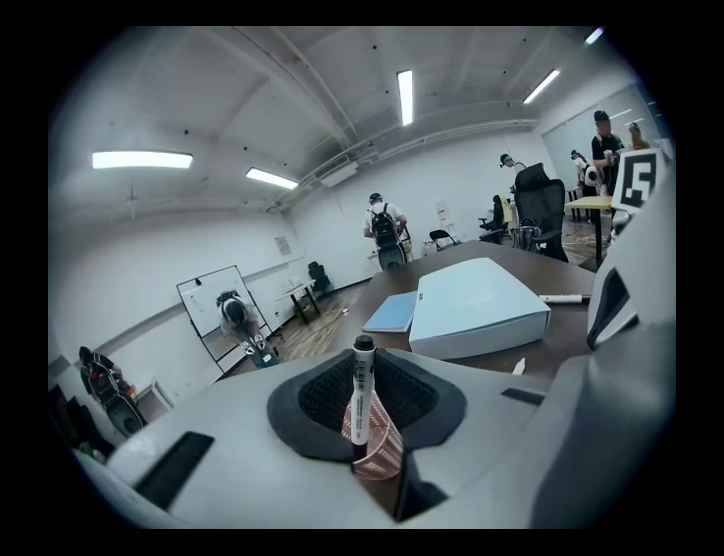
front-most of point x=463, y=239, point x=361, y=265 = Point x=463, y=239
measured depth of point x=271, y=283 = 321cm
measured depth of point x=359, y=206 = 375cm
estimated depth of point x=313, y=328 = 265cm
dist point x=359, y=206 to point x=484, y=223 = 313cm
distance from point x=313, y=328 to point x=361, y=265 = 217cm
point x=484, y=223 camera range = 275cm
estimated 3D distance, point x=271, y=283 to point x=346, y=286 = 210cm
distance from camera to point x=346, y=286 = 443cm
